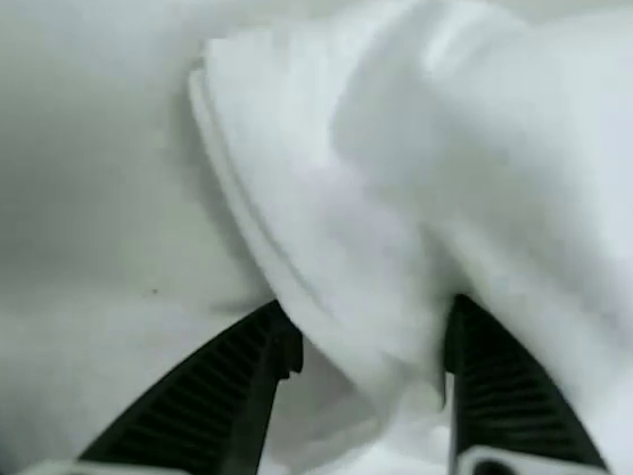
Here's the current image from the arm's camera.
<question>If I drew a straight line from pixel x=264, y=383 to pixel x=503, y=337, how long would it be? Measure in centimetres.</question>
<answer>Somewhere around 5.2cm.</answer>
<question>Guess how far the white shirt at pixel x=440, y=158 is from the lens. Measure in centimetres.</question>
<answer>Estimated at 12.1cm.</answer>
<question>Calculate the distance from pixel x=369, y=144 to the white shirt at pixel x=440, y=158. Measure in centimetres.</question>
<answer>About 1.7cm.</answer>
